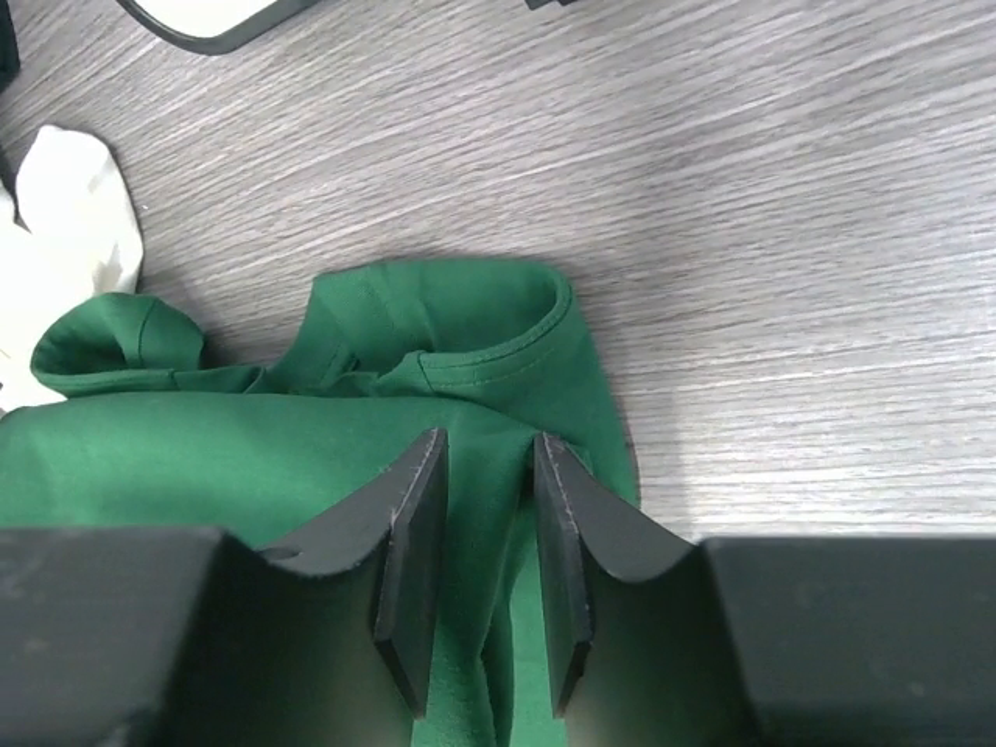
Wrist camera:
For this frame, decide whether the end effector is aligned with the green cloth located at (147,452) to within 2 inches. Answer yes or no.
No.
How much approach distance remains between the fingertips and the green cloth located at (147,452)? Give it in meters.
0.031 meters.
